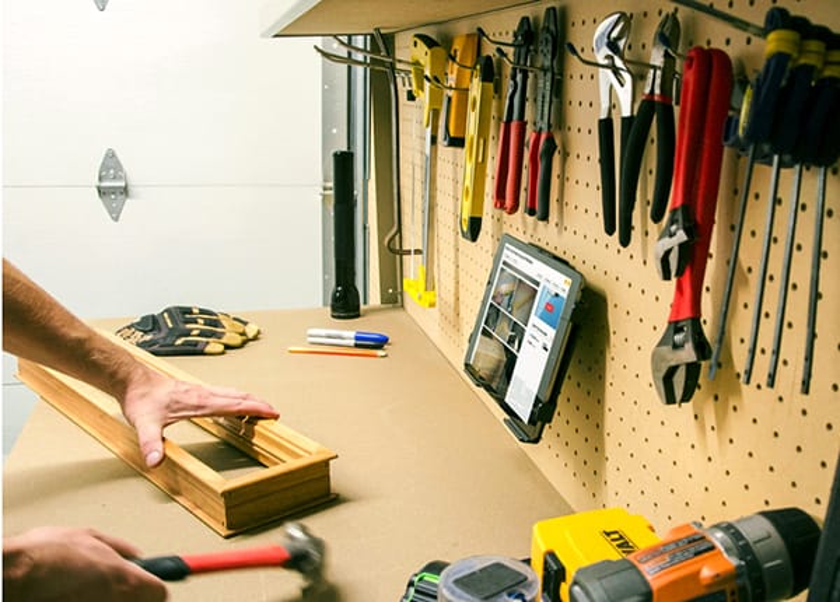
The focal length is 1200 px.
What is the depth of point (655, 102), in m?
1.094
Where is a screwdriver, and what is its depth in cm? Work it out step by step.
Position in the image: (779, 146)
Edges: (745, 381), (801, 17)
Size in pixels = √((801 − 745)² + (381 − 17)²) = 368 px
Actual size ≈ 28.0 cm
Depth = focal length × actual size ÷ size in pixels = 1200 × 28.0 ÷ 368 = 91.3 cm
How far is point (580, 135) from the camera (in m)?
1.305
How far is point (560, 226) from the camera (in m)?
1.375
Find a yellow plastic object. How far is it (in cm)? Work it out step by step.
Position in the image: (476, 150)
Edges: (469, 240), (485, 56)
Size in pixels = √((485 − 469)² + (240 − 56)²) = 185 px
Actual size ≈ 23.6 cm
Depth = focal length × actual size ÷ size in pixels = 1200 × 23.6 ÷ 185 = 153.1 cm
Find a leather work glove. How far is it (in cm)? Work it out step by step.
Position in the image: (188, 332)
Edges: (116, 332), (258, 331)
Size in pixels = √((258 − 116)² + (332 − 331)²) = 142 px
Actual size ≈ 22.7 cm
Depth = focal length × actual size ÷ size in pixels = 1200 × 22.7 ÷ 142 = 191.8 cm
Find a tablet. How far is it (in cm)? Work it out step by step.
Position in the image: (524, 333)
Edges: (517, 436), (531, 244)
Size in pixels = √((531 − 517)² + (436 − 244)²) = 193 px
Actual size ≈ 22.0 cm
Depth = focal length × actual size ÷ size in pixels = 1200 × 22.0 ÷ 193 = 136.8 cm
